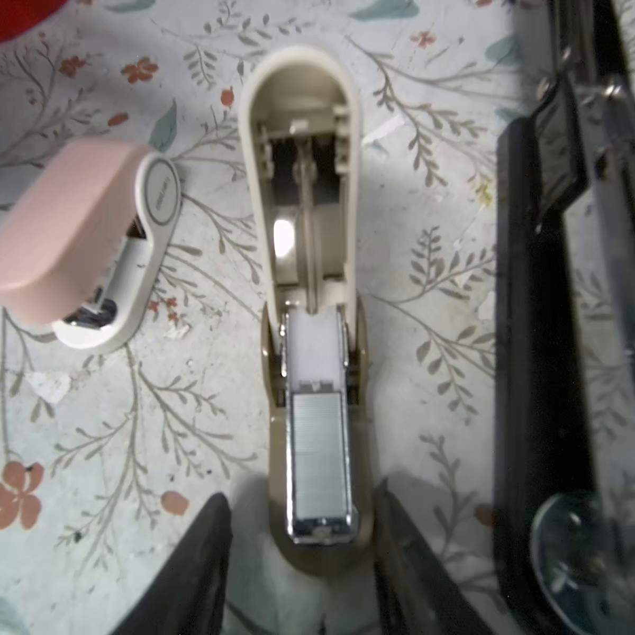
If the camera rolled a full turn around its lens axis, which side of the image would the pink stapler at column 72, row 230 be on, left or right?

left

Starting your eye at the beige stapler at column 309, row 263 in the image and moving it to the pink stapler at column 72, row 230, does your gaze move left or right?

left

